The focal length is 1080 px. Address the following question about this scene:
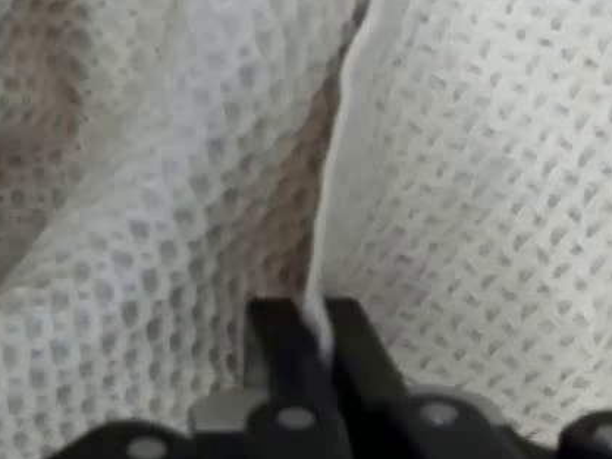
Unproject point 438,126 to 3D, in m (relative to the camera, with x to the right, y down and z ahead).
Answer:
(0.021, -0.017, 0.184)

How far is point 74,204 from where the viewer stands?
18.5 centimetres

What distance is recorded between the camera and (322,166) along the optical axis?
0.601 feet

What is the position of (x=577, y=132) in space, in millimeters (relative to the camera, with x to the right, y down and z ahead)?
(44, -16, 189)

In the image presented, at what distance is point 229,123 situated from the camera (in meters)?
0.17

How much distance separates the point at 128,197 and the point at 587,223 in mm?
77

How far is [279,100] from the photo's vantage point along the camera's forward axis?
175 millimetres

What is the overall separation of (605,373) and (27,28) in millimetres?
116

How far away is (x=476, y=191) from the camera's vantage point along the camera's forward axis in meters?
0.19

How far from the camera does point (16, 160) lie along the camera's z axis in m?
0.19

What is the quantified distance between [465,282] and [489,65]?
0.118ft

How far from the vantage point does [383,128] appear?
18.3cm

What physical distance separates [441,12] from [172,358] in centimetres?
7.2

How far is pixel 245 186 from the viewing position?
177 millimetres

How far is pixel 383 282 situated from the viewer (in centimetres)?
18.7

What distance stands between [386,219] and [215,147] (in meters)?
0.03

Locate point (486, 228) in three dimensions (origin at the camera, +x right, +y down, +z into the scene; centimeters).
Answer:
(2.9, 0.0, 18.7)

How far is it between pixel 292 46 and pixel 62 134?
46mm
